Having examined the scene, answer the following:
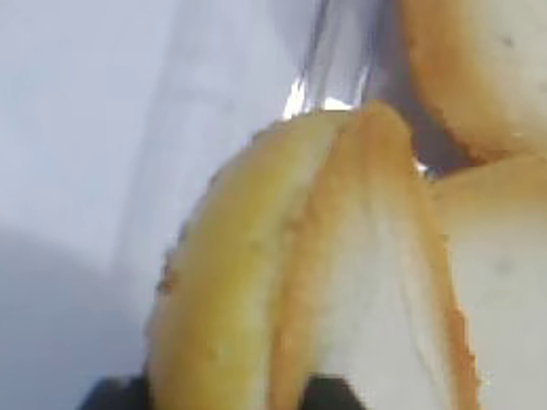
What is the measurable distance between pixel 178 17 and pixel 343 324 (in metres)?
0.164

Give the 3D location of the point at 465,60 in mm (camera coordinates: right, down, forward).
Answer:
(43, -33, 240)

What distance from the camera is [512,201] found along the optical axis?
231 mm

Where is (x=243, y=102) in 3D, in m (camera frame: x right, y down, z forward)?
(-0.008, -0.027, 0.272)

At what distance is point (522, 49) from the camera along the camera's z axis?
238 millimetres

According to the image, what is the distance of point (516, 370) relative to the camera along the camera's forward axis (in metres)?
0.230

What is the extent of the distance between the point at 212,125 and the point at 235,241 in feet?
0.528

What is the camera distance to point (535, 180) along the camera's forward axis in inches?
9.14

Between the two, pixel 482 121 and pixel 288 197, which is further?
pixel 482 121

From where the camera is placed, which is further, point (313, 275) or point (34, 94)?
point (34, 94)

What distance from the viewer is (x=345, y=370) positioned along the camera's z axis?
0.126m

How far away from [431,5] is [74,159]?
0.098m

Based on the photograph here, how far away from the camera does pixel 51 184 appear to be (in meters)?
0.268

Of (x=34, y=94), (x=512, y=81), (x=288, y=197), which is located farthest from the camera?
(x=34, y=94)

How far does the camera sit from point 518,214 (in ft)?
0.754

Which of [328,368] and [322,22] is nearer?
[328,368]

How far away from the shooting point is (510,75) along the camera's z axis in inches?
9.41

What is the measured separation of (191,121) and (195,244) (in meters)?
0.158

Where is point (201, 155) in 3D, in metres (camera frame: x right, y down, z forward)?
(-0.019, -0.013, 0.270)

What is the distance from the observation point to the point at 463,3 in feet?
0.778

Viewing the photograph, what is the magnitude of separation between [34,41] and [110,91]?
0.080 ft

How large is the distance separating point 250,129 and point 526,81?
0.233 feet

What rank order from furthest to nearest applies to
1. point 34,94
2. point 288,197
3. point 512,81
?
point 34,94
point 512,81
point 288,197
